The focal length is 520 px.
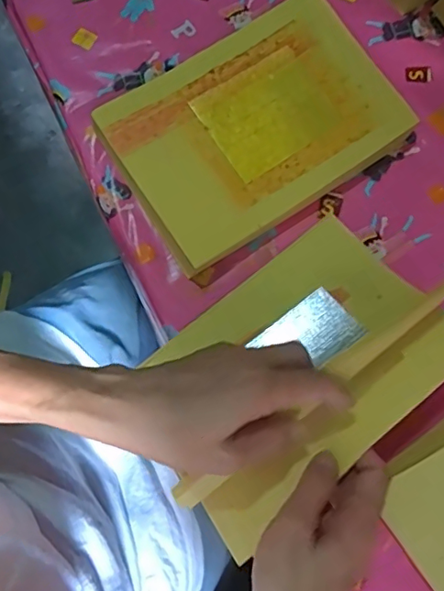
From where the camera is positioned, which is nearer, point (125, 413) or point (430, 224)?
point (125, 413)

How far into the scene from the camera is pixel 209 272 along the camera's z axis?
0.437 metres

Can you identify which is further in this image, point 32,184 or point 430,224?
point 32,184

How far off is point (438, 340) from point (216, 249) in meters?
0.174

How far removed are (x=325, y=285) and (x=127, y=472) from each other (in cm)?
28.6

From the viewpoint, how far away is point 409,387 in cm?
37.8

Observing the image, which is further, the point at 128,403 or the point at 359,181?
the point at 359,181

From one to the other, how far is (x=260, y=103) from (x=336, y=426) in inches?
10.50

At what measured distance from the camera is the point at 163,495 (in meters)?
0.558

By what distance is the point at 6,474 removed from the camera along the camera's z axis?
420 millimetres

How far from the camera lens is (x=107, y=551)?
0.453 meters

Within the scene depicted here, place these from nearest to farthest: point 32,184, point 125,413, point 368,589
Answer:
point 125,413 → point 368,589 → point 32,184

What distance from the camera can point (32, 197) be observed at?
117.6cm

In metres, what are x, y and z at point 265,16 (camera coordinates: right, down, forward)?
(0.039, -0.248, 0.449)

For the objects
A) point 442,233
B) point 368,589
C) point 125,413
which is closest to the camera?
point 125,413

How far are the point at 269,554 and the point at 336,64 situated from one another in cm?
37.9

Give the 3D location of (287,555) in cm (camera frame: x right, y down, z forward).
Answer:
(3.7, 15.0, 32.0)

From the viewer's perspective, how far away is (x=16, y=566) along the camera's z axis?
0.297m

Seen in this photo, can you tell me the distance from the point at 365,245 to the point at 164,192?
17.5 cm

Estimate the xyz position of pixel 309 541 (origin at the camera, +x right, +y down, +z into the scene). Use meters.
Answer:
(0.050, 0.142, 0.320)

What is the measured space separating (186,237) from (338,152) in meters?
0.148

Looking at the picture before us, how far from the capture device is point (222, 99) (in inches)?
17.22

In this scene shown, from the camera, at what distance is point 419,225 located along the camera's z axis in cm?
45.8
